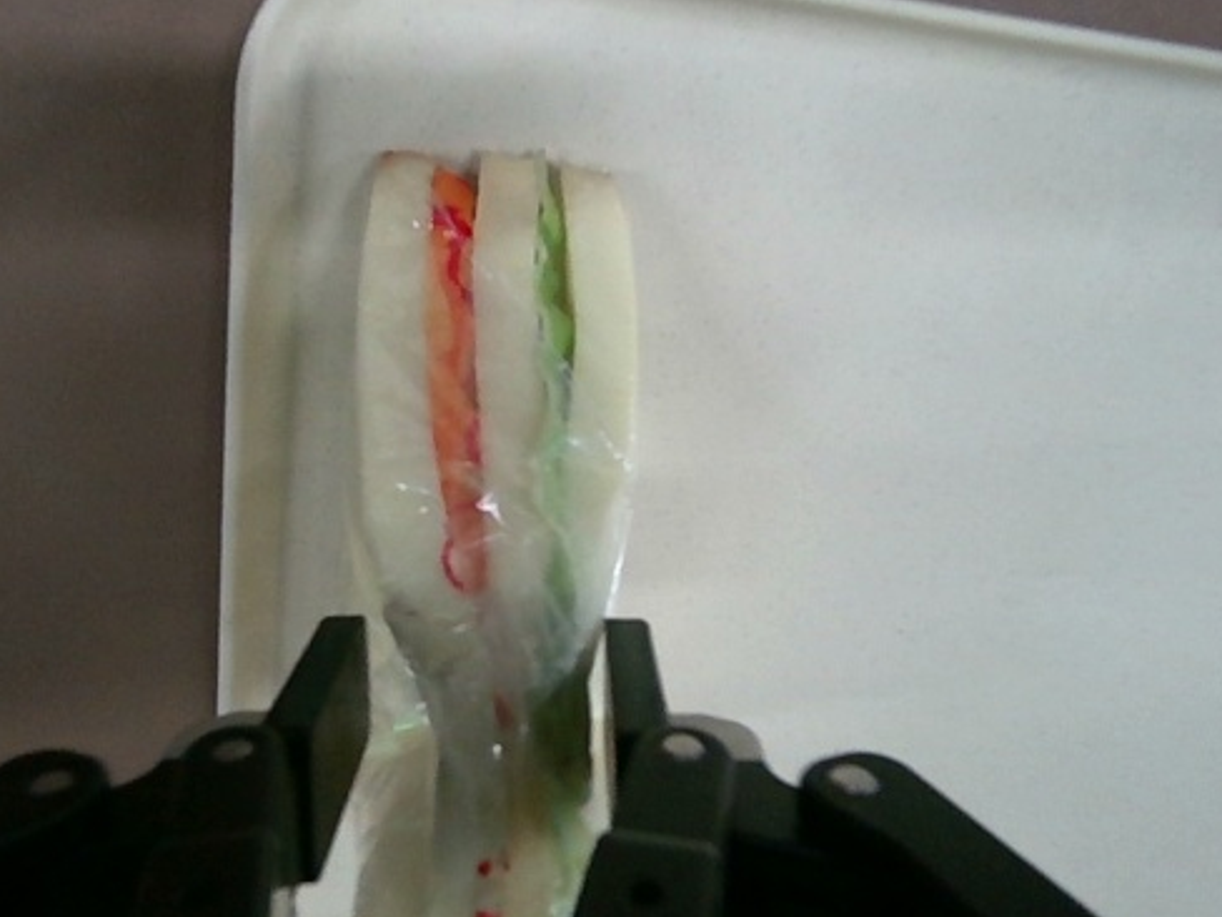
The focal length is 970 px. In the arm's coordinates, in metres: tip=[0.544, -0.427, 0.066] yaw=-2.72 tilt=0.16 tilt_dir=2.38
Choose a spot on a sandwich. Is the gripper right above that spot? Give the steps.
Sandwich: pixel (497, 417)
Going straight down, the gripper lands at: (488, 664)
Error right in the picture ~ 0.003 m
Error up in the picture ~ 0.044 m
Picture right, in the arm's axes = (cos(yaw), sin(yaw)) = (cos(-2.72), sin(-2.72)) = (-0.912, -0.409)
Picture up, in the arm's axes = (-sin(yaw), cos(yaw)) = (0.409, -0.912)
Move = error right * picture right + error up * picture up = 0.003 * (-0.912, -0.409) + 0.044 * (0.409, -0.912) = (0.015, -0.041) m
New position = tip + move = (0.544, -0.427) + (0.015, -0.041) = (0.559, -0.468) m
Length of the move = sqrt(0.015**2 + (-0.041)**2) = 0.044 m
Lined up (within 0.02 m)? 0.044 >= 0.02, so no
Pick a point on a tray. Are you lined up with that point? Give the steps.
Tray: pixel (955, 442)
Going straight down, the gripper lands at: (488, 664)
Error right in the picture ~ 0.109 m
Error up in the picture ~ 0.009 m
Picture right, in the arm's axes = (cos(yaw), sin(yaw)) = (cos(-2.72), sin(-2.72)) = (-0.912, -0.409)
Picture up, in the arm's axes = (-sin(yaw), cos(yaw)) = (0.409, -0.912)
Move = error right * picture right + error up * picture up = 0.109 * (-0.912, -0.409) + 0.009 * (0.409, -0.912) = (-0.096, -0.053) m
New position = tip + move = (0.544, -0.427) + (-0.096, -0.053) = (0.448, -0.480) m
Length of the move = sqrt((-0.096)**2 + (-0.053)**2) = 0.110 m
Lined up (within 0.02 m)? 0.110 >= 0.02, so no
